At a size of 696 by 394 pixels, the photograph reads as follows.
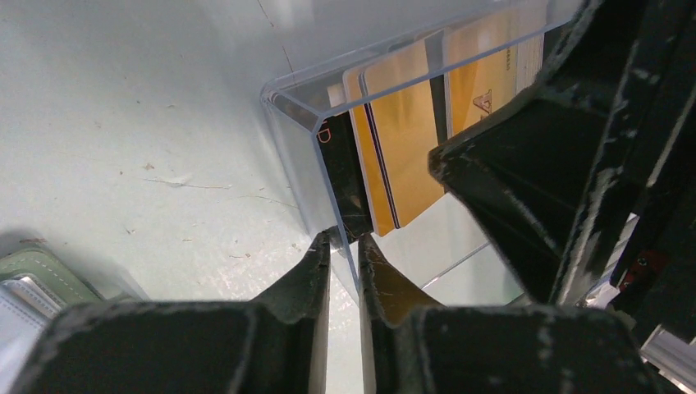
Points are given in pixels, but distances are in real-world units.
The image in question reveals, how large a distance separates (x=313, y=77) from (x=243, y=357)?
14.3 centimetres

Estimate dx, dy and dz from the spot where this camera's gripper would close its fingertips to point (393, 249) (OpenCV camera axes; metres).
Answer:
(0.030, 0.015, 0.086)

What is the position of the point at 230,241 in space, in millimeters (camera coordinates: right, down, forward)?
(-59, 22, 174)

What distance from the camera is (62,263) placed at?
0.460 feet

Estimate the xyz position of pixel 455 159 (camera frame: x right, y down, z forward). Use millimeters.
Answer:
(40, -14, 133)

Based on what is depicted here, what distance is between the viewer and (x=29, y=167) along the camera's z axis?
0.12 meters

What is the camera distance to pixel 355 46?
0.16 meters

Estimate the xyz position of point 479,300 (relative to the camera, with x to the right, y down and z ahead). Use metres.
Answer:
(0.119, 0.094, 0.324)

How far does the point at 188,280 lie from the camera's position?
0.563ft

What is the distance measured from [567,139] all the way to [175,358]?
0.10m

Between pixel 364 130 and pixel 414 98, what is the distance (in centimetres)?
2.8

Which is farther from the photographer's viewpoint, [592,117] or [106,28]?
[106,28]

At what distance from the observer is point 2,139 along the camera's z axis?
0.385 feet

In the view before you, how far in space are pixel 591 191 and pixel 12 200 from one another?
7.08 inches

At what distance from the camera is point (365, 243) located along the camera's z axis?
13.0 cm

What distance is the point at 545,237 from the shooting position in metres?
0.11

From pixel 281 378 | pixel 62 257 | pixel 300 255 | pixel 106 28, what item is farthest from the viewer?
pixel 300 255

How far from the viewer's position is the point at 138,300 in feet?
0.54

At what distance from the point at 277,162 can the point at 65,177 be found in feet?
0.27

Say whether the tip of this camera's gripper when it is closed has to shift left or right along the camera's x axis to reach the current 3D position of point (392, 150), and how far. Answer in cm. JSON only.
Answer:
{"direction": "right", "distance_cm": 2.1}

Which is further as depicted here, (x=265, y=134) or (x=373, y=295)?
(x=265, y=134)

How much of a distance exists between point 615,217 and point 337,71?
0.401ft

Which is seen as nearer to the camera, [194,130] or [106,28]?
[106,28]

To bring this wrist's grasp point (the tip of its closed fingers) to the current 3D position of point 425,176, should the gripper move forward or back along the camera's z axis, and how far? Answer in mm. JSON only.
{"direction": "forward", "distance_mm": 36}

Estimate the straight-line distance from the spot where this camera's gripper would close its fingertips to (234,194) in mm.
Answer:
59

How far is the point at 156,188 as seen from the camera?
5.79 inches

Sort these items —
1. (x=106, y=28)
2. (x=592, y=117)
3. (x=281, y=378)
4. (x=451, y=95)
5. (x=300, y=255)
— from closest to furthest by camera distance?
(x=281, y=378) → (x=592, y=117) → (x=106, y=28) → (x=451, y=95) → (x=300, y=255)
